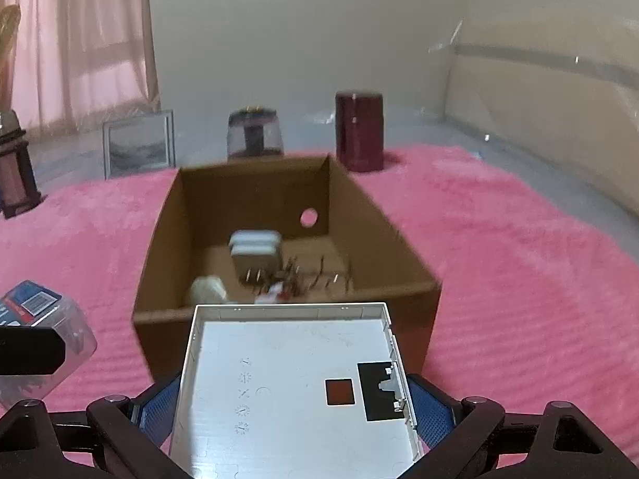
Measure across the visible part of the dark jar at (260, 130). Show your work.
Actual span ≈ 11.7 cm
Opposite edges: (226, 134), (280, 129)
Span in pixels = √((280 − 226)² + (134 − 129)²) = 54 px
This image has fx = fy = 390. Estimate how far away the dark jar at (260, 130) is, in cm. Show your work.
Depth = focal length × actual span / span in pixels = 390 × 11.7 / 54 = 84.5 cm
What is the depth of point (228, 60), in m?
1.36
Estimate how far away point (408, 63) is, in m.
1.42
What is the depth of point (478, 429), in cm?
7.3
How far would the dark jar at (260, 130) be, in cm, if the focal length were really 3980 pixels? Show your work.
Depth = focal length × actual span / span in pixels = 3980 × 11.7 / 54 = 862.3 cm
